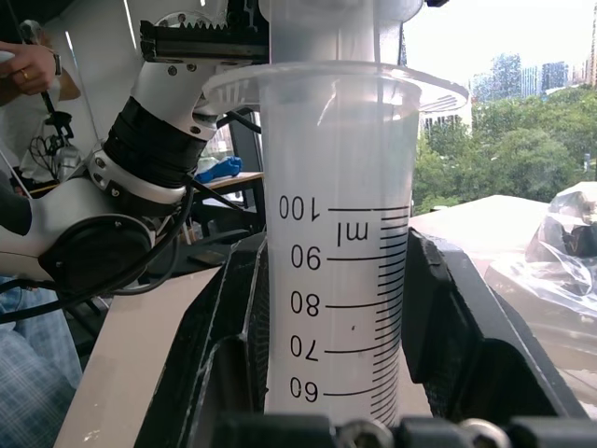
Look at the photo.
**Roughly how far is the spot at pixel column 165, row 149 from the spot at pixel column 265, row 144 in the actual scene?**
16.4 cm.

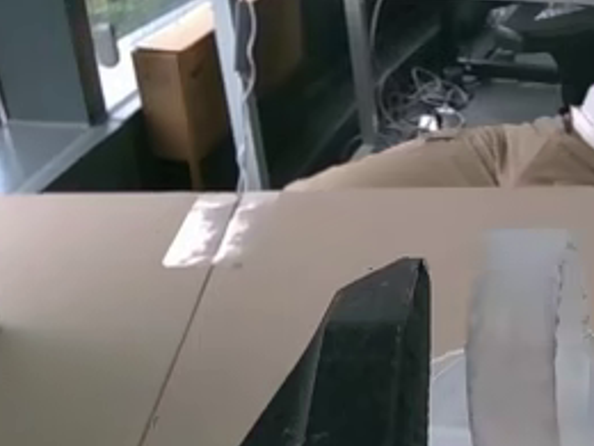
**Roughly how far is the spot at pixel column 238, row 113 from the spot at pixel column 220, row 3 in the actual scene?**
19.5 cm.

